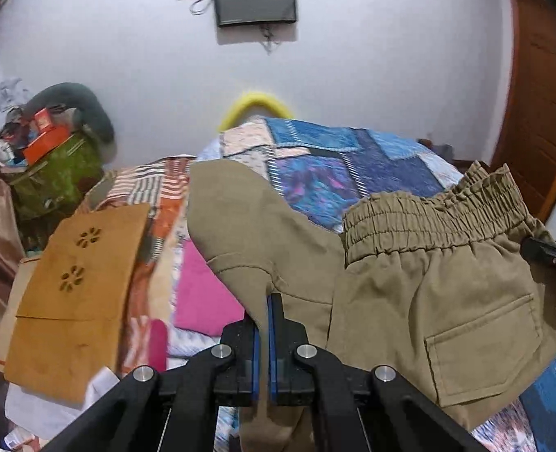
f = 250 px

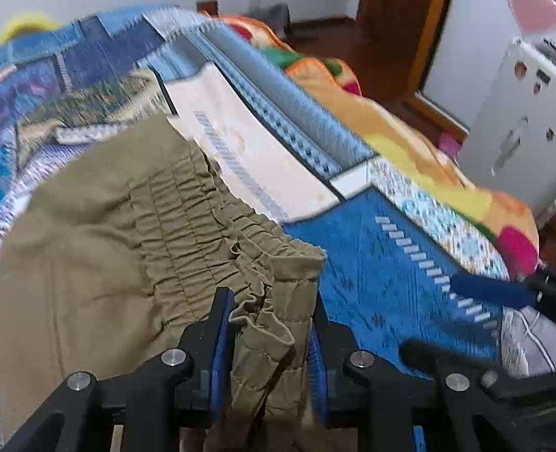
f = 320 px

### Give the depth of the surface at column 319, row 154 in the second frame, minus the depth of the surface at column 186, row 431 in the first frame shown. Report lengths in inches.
12.0 inches

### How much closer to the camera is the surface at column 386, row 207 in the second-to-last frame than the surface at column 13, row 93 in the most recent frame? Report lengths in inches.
9.4 inches

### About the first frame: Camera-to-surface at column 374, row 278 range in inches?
5.5 inches

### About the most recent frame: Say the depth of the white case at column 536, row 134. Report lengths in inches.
24.0 inches

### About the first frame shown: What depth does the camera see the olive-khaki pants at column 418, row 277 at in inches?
5.8 inches

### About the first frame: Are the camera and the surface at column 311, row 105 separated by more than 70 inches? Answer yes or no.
no

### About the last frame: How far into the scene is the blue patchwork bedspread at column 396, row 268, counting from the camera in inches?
10.0 inches

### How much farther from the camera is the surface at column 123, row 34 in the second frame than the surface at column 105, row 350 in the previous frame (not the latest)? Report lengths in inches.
8.2 inches

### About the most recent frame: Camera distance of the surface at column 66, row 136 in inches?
11.4 inches

